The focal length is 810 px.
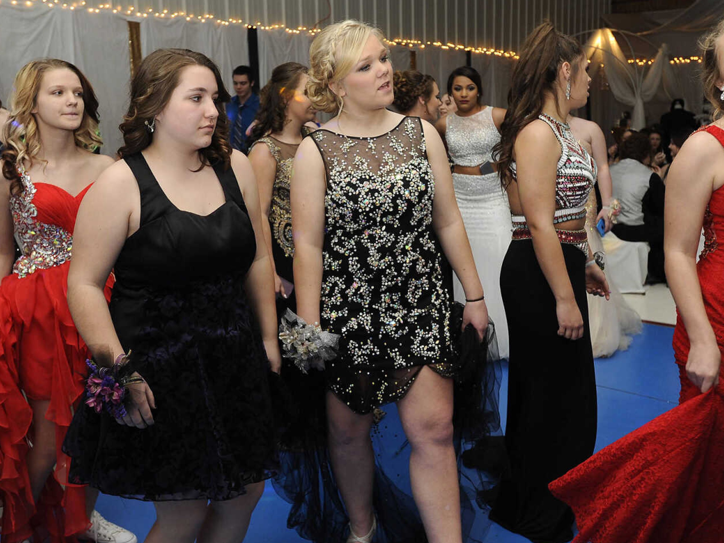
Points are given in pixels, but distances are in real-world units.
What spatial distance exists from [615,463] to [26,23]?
6474 millimetres

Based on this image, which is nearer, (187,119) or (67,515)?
(187,119)

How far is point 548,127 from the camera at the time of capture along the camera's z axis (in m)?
2.51

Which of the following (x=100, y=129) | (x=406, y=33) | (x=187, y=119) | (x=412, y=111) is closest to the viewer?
(x=187, y=119)

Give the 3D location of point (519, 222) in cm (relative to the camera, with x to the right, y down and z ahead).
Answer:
(53, -16, 269)

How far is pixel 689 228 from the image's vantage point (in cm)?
197

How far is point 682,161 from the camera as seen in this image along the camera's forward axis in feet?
6.47

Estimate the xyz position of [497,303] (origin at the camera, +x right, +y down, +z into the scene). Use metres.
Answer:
(0.85, 0.20, 5.02)

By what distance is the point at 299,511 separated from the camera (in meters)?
2.64

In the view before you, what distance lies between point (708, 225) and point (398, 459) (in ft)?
4.02

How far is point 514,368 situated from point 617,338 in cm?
250

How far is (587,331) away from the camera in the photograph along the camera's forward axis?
2.71 m

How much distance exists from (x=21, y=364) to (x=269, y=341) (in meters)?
0.94

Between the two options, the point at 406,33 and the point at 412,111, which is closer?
the point at 412,111

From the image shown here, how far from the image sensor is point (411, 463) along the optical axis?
2352mm

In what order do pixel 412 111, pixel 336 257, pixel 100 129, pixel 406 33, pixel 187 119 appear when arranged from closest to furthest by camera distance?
pixel 187 119 → pixel 336 257 → pixel 412 111 → pixel 100 129 → pixel 406 33

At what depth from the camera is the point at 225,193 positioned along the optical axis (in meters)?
2.04

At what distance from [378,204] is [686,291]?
0.83m

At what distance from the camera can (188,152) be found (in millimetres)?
1977

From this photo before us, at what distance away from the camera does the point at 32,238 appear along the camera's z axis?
2661 mm

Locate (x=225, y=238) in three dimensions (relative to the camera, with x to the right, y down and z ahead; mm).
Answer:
(-325, -78, 1937)

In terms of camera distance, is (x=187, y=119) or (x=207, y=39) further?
(x=207, y=39)

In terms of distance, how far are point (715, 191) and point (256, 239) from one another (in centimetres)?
118
